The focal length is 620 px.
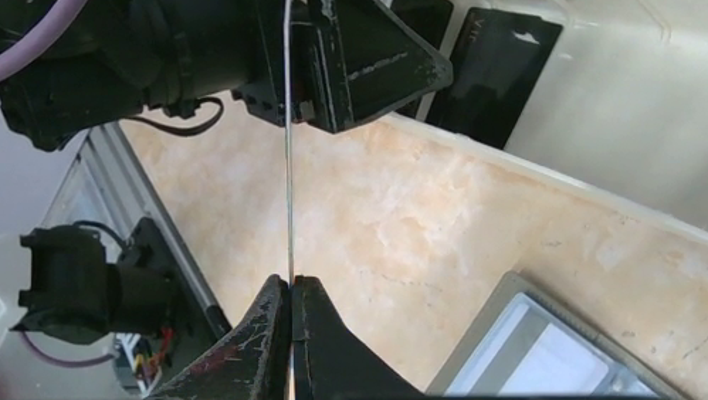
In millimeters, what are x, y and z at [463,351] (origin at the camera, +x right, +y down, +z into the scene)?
(63, 89, 364)

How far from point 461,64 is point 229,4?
18.8 cm

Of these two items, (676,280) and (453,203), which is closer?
(676,280)

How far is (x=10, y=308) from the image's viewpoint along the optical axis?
0.431m

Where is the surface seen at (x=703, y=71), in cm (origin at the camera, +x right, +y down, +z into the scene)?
(17.5, -6.5, 31.9)

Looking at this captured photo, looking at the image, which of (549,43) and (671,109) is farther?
(549,43)

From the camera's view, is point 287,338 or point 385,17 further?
point 385,17

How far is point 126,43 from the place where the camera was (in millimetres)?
234

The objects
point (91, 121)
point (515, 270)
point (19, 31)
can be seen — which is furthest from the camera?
point (515, 270)

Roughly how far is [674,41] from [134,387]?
21.08 inches

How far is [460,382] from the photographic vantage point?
35.4cm

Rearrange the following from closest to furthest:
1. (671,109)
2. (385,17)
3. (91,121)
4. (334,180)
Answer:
(91,121)
(385,17)
(671,109)
(334,180)

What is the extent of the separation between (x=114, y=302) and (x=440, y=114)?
12.46 inches

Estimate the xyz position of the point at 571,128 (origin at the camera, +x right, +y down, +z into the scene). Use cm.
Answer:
(12.3, -4.1, 35.8)

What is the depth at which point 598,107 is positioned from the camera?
1.151ft

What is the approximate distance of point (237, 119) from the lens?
1.873ft

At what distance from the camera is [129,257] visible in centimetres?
62.3

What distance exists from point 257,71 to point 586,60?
0.193m

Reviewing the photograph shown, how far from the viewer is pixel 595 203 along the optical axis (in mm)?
342

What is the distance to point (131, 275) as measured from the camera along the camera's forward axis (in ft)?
1.757

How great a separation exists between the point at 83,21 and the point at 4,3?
0.026 metres

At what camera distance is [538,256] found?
0.357 metres

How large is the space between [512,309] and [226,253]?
285mm
